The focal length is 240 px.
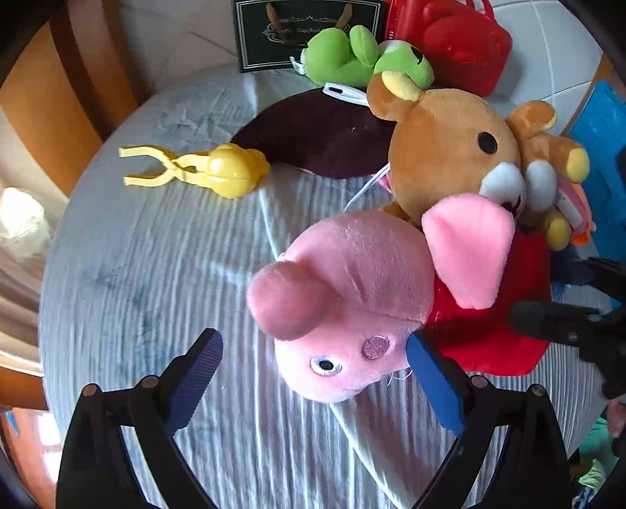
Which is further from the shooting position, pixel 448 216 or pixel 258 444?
pixel 258 444

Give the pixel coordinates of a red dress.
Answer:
[490, 326]

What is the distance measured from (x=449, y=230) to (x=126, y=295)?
252mm

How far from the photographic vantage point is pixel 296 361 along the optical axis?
124 mm

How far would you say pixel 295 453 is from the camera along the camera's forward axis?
0.13 m

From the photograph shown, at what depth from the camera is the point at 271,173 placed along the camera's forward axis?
232mm

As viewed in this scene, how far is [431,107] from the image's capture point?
0.435ft

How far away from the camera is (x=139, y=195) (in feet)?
0.72

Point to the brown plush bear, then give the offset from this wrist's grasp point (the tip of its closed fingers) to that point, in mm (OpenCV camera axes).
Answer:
[450,149], offset (97, -117, 4)

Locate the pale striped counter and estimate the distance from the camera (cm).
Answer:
(157, 255), 18.9 cm

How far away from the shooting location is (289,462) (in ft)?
0.41

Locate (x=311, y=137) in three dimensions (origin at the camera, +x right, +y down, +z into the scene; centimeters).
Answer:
(-0.1, -13.9, 23.3)

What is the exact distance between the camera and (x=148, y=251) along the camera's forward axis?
0.19 meters

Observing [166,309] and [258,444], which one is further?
[166,309]

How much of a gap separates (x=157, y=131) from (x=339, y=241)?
36.3cm

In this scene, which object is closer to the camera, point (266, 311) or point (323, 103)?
point (266, 311)

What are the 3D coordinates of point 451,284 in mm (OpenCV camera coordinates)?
(74, 10, 113)

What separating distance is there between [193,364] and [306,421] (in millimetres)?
101

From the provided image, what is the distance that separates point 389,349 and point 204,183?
0.698 ft

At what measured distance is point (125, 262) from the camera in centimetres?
18.4
